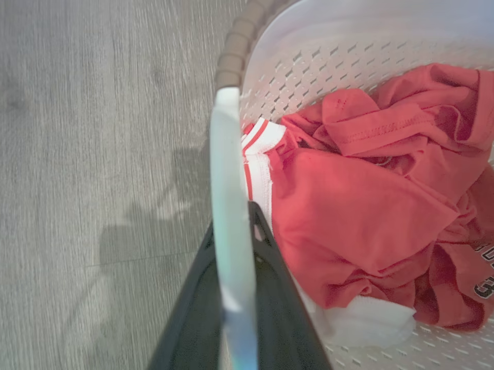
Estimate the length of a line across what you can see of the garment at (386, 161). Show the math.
True size ≈ 16.5 cm
Opposite edges: (366, 296), (400, 76)
Size in pixels = √((400 - 366)² + (296 - 76)²) = 223 px
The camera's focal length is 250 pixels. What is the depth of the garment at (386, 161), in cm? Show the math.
Depth = focal length · true size / size in pixels = 250 · 16.5 / 223 = 18.5 cm
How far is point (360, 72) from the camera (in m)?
0.18
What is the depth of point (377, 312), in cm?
18.2
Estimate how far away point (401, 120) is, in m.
0.17
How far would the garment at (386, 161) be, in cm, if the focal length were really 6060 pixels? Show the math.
Depth = focal length · true size / size in pixels = 6060 · 16.5 / 223 = 448.4 cm
